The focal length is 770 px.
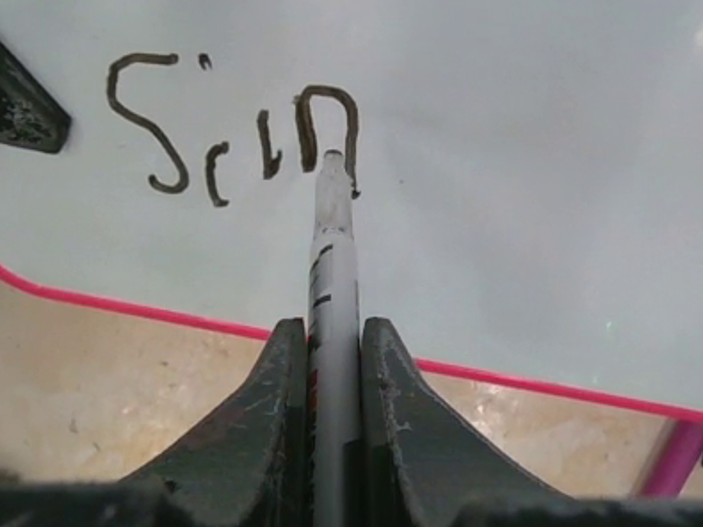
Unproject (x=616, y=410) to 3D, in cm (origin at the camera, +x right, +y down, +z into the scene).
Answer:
(10.4, 5.7, 30.1)

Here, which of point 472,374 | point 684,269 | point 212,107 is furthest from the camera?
point 472,374

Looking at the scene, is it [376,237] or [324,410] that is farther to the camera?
[376,237]

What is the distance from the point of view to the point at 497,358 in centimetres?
26.6

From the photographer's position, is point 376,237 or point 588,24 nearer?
point 588,24

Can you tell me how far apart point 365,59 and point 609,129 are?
6.4 centimetres

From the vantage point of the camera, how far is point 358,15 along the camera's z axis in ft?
0.576

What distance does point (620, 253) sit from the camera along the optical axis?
0.222 meters

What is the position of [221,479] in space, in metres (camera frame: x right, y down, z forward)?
(-0.012, 0.020, 0.072)

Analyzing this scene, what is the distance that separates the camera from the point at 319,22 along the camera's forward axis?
17.8cm

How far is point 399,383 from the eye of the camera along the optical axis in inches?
4.04

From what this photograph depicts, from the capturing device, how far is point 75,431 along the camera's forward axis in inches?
11.41

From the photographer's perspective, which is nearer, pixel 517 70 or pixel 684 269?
pixel 517 70

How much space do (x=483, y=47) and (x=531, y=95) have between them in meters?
0.018

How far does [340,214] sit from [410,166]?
0.147 ft

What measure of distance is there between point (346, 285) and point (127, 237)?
114 millimetres

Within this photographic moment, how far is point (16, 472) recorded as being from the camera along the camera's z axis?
0.289 m

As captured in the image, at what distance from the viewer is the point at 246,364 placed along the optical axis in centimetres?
29.3

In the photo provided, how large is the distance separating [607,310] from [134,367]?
170 mm

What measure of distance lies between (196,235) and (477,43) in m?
0.107

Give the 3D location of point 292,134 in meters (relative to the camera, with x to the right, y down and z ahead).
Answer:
(-0.015, -0.034, 0.203)

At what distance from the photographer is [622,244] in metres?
0.220

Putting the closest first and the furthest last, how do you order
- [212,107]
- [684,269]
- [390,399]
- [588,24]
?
[390,399] → [588,24] → [212,107] → [684,269]
